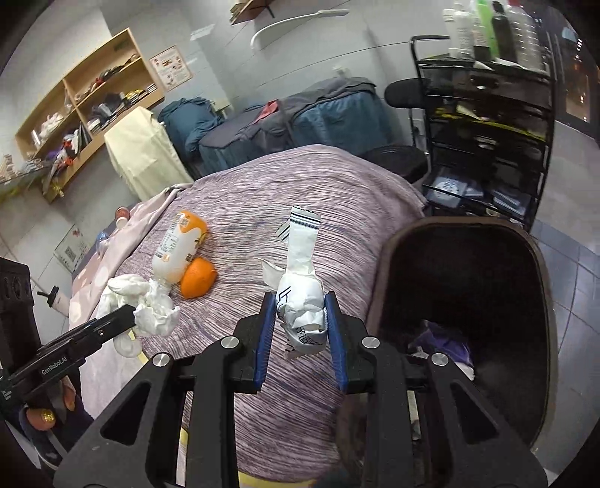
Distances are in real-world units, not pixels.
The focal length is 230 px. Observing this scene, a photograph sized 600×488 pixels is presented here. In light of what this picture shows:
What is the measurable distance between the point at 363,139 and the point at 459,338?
0.87m

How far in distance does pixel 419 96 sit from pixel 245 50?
1.73 meters

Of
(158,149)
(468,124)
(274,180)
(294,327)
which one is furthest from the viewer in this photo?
(158,149)

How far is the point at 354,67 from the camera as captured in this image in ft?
3.22

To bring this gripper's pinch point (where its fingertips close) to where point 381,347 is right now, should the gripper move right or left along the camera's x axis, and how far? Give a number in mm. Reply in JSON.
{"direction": "right", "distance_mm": 28}

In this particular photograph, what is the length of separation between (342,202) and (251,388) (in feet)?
0.76

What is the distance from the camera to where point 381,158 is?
2.699 feet

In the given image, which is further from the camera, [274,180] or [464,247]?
[274,180]

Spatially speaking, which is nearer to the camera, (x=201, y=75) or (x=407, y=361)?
(x=407, y=361)

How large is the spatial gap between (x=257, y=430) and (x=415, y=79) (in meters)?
1.06

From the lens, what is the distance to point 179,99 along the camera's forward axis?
2141 millimetres

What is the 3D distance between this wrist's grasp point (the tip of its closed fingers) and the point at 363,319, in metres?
0.10

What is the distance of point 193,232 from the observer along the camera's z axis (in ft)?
1.10

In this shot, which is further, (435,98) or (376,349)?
(435,98)

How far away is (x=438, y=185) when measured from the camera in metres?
0.56

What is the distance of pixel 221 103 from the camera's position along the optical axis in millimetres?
2435

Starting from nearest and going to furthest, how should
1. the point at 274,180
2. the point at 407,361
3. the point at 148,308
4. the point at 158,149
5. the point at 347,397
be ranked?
the point at 407,361
the point at 148,308
the point at 347,397
the point at 274,180
the point at 158,149

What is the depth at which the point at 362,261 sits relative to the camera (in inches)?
8.88

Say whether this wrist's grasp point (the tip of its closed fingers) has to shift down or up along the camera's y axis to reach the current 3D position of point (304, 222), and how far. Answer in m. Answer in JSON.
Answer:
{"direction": "up", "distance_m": 0.049}

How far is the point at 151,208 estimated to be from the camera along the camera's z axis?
739 mm

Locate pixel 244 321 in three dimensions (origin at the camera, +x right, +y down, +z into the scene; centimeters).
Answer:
(-2.5, 3.4, 9.4)

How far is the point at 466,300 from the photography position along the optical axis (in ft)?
1.02

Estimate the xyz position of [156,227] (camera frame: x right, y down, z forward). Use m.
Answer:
(-0.423, -0.044, 0.578)

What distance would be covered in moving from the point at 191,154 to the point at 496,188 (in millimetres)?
2294

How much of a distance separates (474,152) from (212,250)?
2.106 ft

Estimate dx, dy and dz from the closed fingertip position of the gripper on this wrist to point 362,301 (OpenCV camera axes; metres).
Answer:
(0.058, 0.020, 0.082)

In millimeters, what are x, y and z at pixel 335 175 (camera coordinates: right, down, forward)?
(45, -89, 298)
